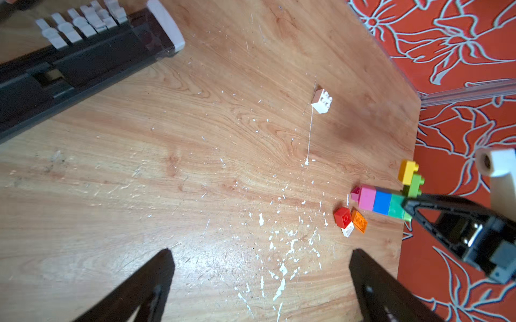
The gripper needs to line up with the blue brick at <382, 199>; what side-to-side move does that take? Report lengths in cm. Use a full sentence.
The lateral move that lines the hand up with the blue brick at <382, 199> is 18.6 centimetres right.

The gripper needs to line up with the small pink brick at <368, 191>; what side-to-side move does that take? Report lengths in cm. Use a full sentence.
The lateral move that lines the hand up with the small pink brick at <368, 191> is 16.8 centimetres right.

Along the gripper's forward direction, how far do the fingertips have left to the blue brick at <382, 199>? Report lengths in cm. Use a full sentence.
In the pointing direction, the distance still to close between the jaws and the blue brick at <382, 199> is 15.6 centimetres.

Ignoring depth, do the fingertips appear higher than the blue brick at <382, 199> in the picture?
No.

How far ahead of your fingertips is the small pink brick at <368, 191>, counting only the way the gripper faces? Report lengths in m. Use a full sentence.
Along the tool axis, the small pink brick at <368, 191> sits beyond the tool tip by 0.167 metres.

